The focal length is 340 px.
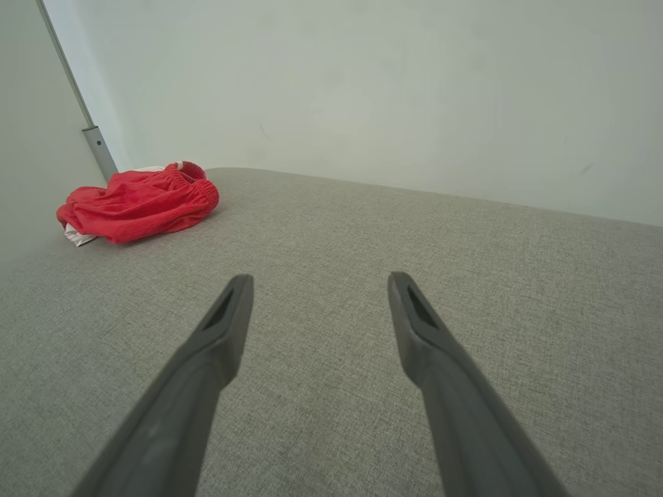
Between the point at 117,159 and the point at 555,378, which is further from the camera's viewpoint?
the point at 117,159

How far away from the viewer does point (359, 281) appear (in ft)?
0.825

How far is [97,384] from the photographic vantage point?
8.41 inches

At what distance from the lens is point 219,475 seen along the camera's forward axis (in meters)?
0.158

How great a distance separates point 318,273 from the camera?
265 mm

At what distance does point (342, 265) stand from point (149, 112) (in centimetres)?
86.2

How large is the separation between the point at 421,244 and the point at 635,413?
171mm

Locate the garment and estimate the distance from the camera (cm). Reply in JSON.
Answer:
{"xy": [135, 204], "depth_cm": 37.2}

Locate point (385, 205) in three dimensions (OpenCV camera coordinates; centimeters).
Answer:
(5.9, -4.7, 36.8)

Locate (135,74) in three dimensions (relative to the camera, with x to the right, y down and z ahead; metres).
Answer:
(-0.494, -0.439, 0.832)

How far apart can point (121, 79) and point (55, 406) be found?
941 millimetres

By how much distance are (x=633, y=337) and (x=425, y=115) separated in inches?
16.27

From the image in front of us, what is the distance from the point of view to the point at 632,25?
0.345 meters

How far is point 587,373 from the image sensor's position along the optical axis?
0.565ft

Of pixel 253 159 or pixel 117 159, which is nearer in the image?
pixel 253 159

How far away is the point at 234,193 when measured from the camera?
0.442m

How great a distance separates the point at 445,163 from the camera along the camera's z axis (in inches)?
20.84

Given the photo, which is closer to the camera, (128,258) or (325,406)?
(325,406)
